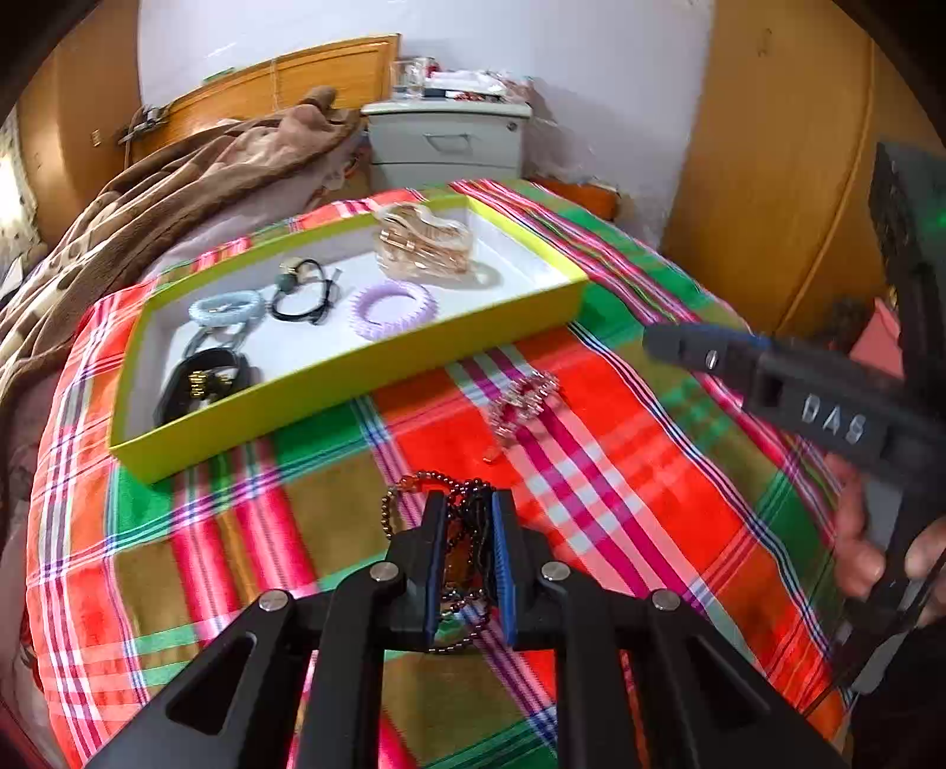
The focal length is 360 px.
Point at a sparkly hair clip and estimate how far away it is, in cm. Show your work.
Position in the image: (524, 403)
Opposite edges: (499, 397), (525, 424)
Apparent size = √((525 − 499)² + (424 − 397)²) = 37 px
Real size ≈ 1.8 cm
Distance = focal length × real size ÷ apparent size = 360 × 1.8 ÷ 37 = 17.5 cm
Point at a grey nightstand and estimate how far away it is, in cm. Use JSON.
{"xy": [449, 141], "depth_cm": 69.4}
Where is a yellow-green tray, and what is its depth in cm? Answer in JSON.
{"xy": [354, 378], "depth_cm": 16.1}
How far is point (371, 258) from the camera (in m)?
0.26
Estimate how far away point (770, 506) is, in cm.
14.0
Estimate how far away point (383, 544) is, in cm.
13.0
